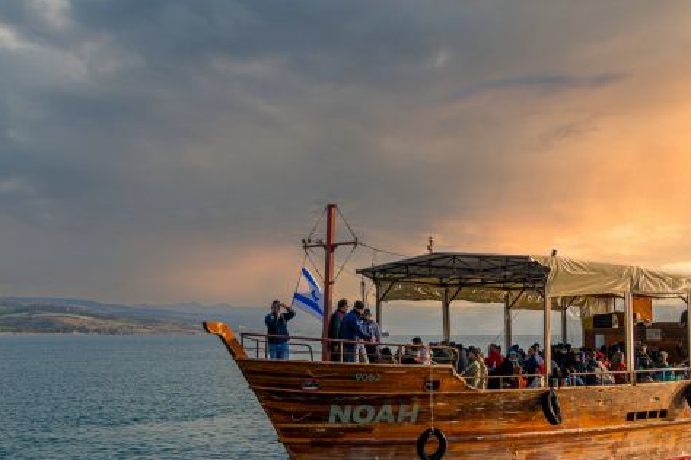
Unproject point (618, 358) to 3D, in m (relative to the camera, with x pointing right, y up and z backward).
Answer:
(8.39, -4.00, -22.83)

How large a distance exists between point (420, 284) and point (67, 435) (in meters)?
18.8

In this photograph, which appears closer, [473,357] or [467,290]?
[473,357]

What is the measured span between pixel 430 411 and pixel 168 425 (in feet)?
73.5

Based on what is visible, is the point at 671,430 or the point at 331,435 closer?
the point at 331,435

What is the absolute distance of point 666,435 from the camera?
22.6m

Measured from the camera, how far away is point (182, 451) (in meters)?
28.2

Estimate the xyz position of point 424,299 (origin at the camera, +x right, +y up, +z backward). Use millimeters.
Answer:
(2786, -2469, -26124)

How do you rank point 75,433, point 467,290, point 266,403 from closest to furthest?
point 266,403 → point 467,290 → point 75,433

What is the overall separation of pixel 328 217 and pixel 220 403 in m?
33.4

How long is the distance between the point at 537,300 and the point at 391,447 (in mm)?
10528

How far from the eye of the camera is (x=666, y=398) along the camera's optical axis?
22.5 meters

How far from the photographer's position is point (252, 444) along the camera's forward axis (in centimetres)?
3005

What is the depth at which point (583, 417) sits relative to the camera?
798 inches

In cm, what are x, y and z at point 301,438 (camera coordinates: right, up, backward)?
(-103, -491, -1733)

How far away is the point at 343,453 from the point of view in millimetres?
17596

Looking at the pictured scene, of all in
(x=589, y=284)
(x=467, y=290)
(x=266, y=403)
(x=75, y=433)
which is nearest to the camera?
(x=266, y=403)

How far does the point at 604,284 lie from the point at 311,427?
30.4ft

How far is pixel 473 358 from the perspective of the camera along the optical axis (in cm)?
1942

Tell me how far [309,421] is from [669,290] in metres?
12.3

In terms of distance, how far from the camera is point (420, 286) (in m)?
24.8

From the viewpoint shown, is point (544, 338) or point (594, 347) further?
point (594, 347)

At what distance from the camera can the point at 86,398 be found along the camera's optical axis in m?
54.1
